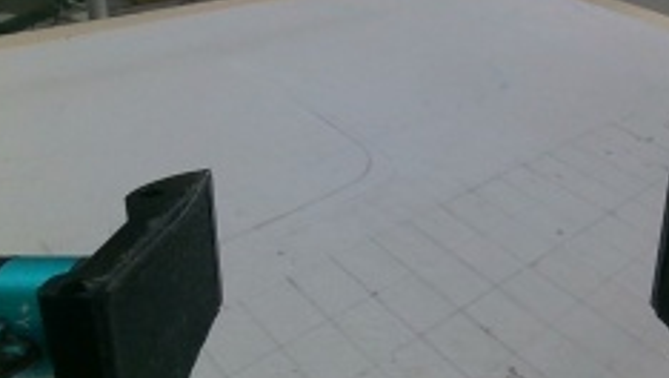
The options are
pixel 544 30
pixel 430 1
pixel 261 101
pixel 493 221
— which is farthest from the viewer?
pixel 430 1

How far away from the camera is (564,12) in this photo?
19.59 inches

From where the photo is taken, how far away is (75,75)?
34.9 centimetres

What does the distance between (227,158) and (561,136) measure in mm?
173

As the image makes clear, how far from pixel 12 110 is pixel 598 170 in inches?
11.42

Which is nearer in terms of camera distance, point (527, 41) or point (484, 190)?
point (484, 190)

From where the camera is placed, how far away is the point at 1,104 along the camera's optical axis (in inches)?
12.55

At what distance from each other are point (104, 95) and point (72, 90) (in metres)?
0.02

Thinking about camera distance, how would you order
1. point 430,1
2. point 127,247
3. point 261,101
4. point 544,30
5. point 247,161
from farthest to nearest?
1. point 430,1
2. point 544,30
3. point 261,101
4. point 247,161
5. point 127,247

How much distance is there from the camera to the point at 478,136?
316mm

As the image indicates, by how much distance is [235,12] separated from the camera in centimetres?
44.5

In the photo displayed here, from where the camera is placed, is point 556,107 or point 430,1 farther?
point 430,1

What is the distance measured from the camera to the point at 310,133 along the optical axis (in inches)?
12.19

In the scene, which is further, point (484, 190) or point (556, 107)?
point (556, 107)

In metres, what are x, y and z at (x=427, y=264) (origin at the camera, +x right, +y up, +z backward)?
(0.035, -0.028, -0.232)

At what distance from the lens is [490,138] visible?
1.027ft

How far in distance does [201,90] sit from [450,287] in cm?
18.9

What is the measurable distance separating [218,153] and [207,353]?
0.390 ft

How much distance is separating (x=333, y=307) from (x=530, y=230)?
0.09 m

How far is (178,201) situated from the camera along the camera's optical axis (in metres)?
0.09

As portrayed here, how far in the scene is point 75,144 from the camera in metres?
0.29

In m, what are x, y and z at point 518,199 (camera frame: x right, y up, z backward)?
(0.082, -0.004, -0.270)

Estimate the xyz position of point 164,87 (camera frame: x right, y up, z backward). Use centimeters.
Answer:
(-9.2, 5.6, -34.4)
